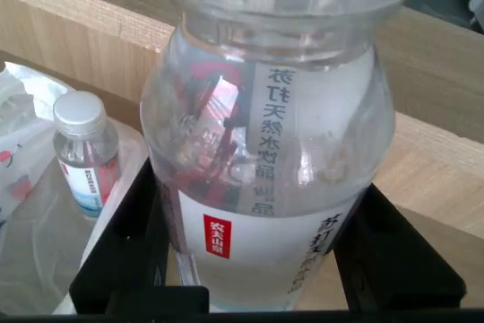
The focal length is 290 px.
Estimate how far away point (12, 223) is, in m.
0.35
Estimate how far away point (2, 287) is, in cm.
31.5
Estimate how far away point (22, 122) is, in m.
0.36
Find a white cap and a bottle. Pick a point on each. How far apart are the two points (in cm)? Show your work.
White cap: pixel (80, 116), depth ≈ 25.0 cm
Bottle: pixel (86, 140), depth ≈ 26.4 cm
Offset across the image ≈ 2.0 cm
Depth offset = 26.4 − 25.0 = 1.4 cm
Distance = √(offset across the image² + depth offset²) = √(2.0² + 1.4²) = 2.4 cm
